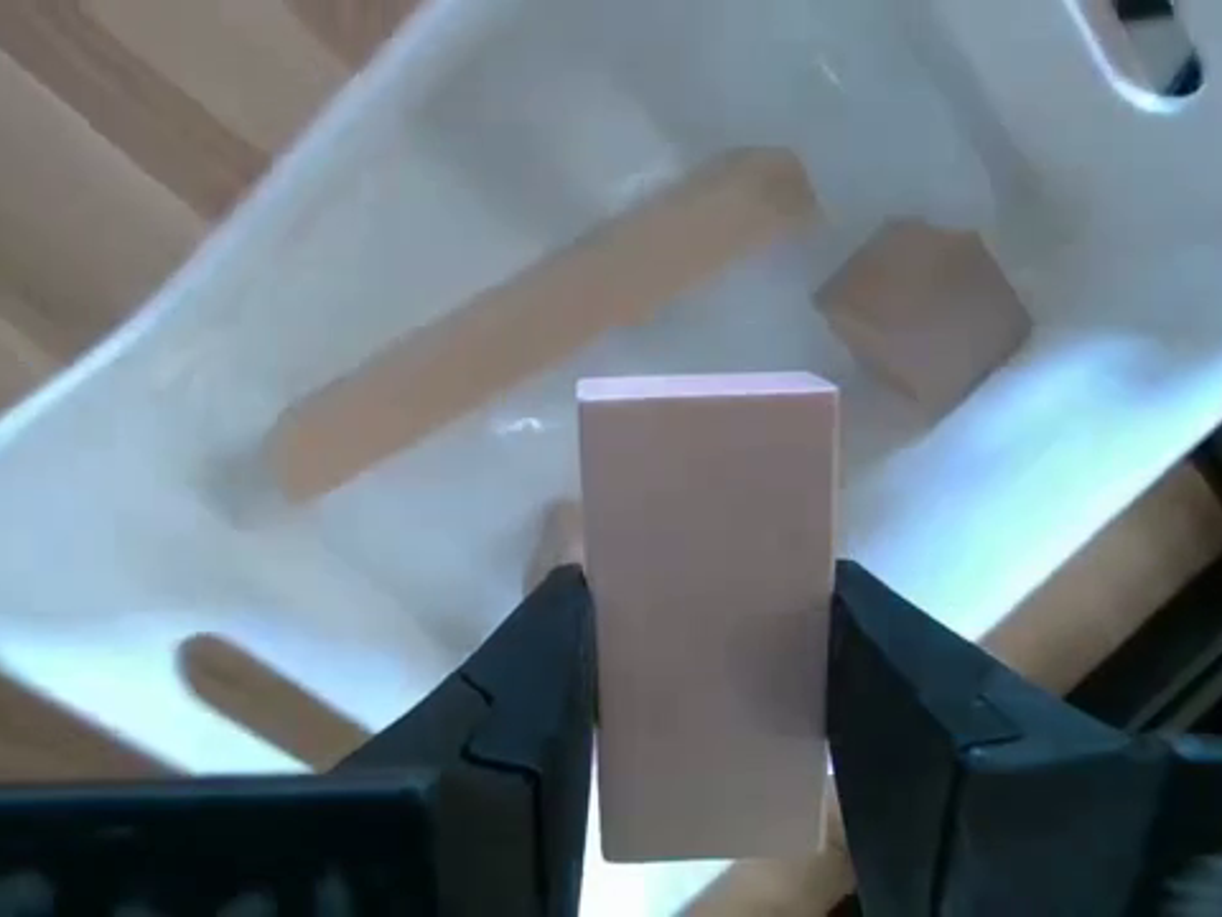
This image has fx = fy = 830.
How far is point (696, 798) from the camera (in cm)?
10.1
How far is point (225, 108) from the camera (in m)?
0.17
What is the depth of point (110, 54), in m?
0.16
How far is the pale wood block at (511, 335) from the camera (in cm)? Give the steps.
True size ≈ 13.5 cm
Edges: (276, 471), (801, 169)
Size in the image = √((801 - 276)² + (471 - 169)²) = 606 px
Depth = focal length × true size / size in the image = 830 × 13.5 / 606 = 18.5 cm
